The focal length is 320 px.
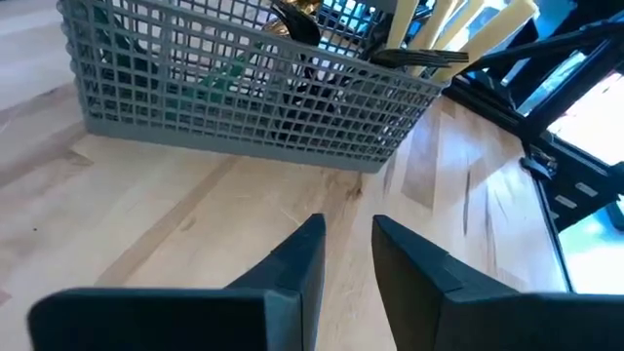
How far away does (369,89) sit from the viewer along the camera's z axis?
0.307m

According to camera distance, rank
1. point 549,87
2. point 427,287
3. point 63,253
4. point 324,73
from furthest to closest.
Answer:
point 549,87, point 324,73, point 63,253, point 427,287

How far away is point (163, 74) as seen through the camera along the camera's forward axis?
266mm

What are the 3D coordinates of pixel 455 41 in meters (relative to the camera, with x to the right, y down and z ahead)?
(0.133, -0.130, 0.296)

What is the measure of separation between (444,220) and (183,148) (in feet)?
1.107

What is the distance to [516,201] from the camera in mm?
546

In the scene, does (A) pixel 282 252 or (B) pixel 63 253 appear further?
(B) pixel 63 253

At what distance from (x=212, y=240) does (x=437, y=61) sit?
10.10 inches

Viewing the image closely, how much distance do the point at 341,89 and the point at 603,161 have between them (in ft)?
2.158

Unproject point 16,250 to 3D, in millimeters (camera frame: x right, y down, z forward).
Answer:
(-202, 48, 211)

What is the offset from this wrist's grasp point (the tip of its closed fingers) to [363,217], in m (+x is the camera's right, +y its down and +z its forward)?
(0.046, 0.026, 0.256)

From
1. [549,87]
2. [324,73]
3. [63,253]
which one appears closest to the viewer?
[63,253]

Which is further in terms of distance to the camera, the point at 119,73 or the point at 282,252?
the point at 119,73

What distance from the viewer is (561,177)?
65.7 cm

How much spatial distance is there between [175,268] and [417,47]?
0.291 meters

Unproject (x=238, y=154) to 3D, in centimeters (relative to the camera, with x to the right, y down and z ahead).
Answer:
(-8.5, -2.7, 35.1)

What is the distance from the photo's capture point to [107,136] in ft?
0.985

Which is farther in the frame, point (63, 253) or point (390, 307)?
point (63, 253)

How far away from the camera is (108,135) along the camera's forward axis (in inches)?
11.80

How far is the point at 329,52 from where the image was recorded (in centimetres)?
27.7

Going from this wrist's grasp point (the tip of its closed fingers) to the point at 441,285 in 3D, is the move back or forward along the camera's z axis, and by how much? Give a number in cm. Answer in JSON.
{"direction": "back", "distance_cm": 4.8}

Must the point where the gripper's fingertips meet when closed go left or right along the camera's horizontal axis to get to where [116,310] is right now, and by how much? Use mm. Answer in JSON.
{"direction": "left", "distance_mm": 32}

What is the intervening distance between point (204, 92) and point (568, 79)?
0.644 meters

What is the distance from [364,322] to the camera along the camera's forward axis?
0.277 metres

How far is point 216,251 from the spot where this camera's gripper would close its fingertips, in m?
0.188

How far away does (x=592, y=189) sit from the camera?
642 millimetres

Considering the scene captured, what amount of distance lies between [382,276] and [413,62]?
25.2cm
